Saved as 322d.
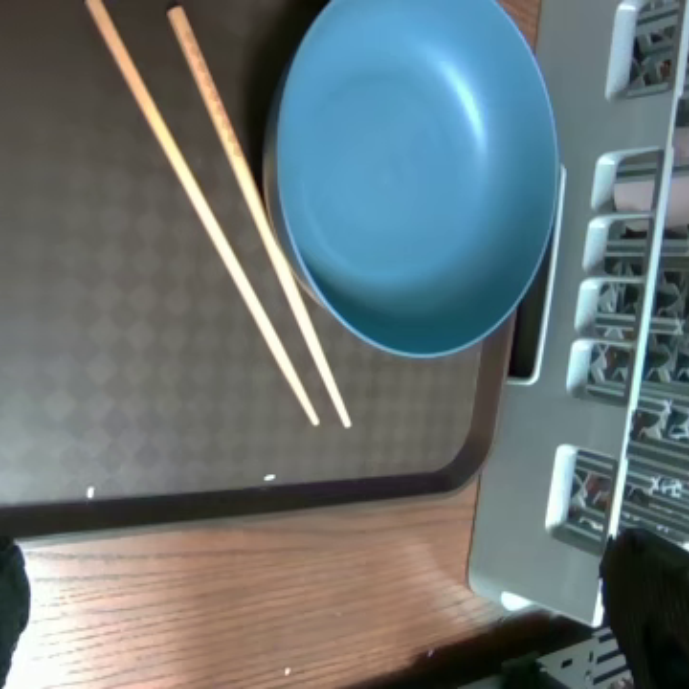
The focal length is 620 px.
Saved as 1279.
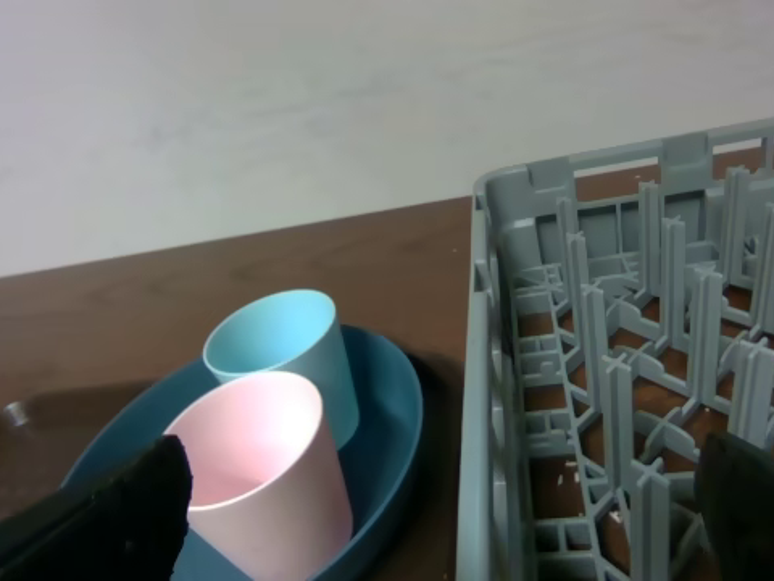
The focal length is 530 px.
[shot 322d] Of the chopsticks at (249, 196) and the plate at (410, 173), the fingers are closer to the chopsticks.
